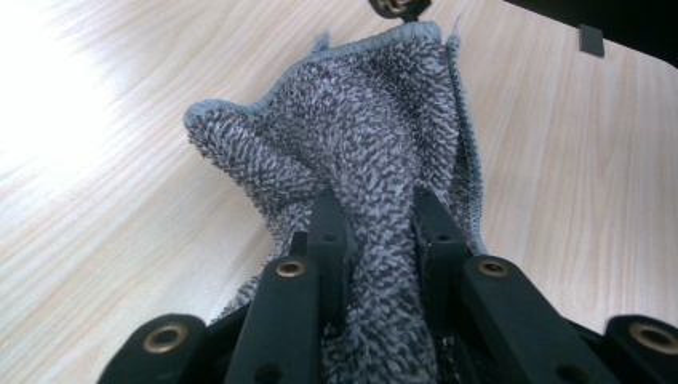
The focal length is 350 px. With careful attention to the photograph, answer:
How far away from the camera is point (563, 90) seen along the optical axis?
10.76 inches

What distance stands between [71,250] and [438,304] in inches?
6.38

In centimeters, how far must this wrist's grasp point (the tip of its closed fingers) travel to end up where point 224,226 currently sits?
8.7

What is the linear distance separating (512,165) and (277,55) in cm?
17.6

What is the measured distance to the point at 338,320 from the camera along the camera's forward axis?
75mm

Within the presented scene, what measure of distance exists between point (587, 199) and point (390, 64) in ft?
0.59

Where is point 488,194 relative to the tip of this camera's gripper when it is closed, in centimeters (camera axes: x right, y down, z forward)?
(7.9, -0.6, 9.1)

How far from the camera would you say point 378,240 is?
0.268ft

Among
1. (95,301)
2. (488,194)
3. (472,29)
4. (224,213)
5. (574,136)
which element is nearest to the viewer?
(95,301)

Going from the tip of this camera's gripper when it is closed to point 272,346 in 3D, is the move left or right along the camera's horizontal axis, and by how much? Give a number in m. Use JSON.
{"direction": "left", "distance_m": 0.020}

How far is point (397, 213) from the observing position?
0.09 meters

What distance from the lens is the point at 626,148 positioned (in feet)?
0.81

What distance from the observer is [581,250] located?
0.19 meters

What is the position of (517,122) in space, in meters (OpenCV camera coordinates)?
(0.125, -0.049, 0.244)

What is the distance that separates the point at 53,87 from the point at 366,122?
0.21 meters

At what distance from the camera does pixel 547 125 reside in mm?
247

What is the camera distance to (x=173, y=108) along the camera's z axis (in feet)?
0.68

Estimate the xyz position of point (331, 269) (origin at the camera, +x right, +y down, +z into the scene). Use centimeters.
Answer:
(-0.2, 1.6, 7.4)

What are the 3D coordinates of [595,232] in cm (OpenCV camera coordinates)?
(14.9, 2.4, 20.1)

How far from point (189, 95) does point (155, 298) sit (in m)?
0.13

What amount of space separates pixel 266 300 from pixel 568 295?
0.579ft

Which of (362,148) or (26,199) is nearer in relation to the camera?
(362,148)

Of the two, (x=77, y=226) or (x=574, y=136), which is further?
(x=574, y=136)

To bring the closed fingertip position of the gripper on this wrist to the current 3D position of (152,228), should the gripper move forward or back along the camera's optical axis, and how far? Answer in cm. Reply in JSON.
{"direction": "forward", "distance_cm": 5.1}

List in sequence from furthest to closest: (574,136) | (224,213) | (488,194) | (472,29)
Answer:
(472,29) > (574,136) > (488,194) > (224,213)

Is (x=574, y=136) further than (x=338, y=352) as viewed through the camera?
Yes

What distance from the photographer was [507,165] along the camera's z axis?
8.64 inches
